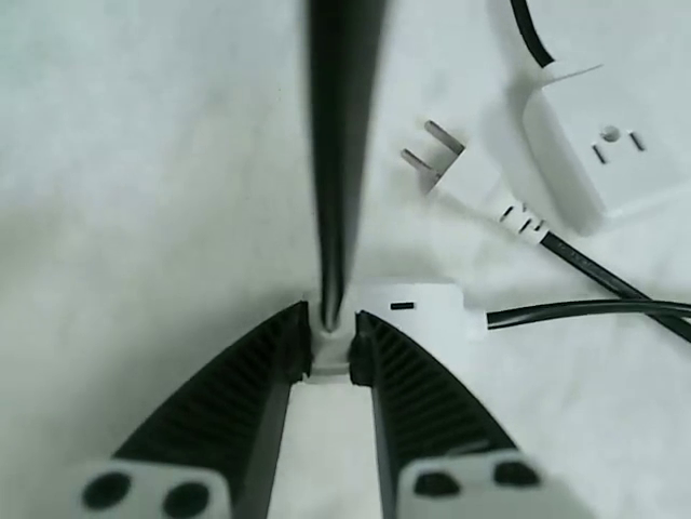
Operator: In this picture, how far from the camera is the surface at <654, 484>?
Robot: 0.145 meters.
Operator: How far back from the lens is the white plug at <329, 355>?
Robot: 0.132 meters.
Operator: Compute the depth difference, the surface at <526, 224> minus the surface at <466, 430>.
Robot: 0.071 meters.
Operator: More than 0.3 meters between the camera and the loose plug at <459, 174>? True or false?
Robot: False.
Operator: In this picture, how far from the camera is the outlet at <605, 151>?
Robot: 0.143 meters.
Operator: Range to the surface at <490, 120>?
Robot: 0.166 meters.
